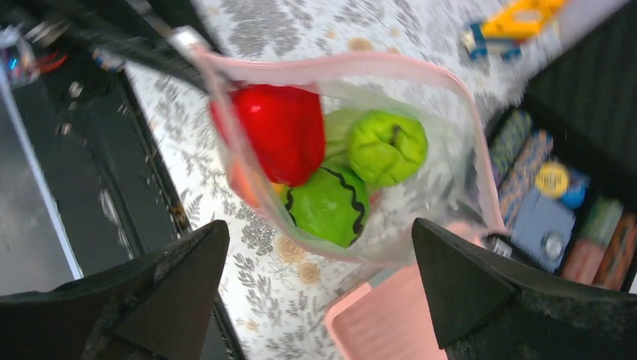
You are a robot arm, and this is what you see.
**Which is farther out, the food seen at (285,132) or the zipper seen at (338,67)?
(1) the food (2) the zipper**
1

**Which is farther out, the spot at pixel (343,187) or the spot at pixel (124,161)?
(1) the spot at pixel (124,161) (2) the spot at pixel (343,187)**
1

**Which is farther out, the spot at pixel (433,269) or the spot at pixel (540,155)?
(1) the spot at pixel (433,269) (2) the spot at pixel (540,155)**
2

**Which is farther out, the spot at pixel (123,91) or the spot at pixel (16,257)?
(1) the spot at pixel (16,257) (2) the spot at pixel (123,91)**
2

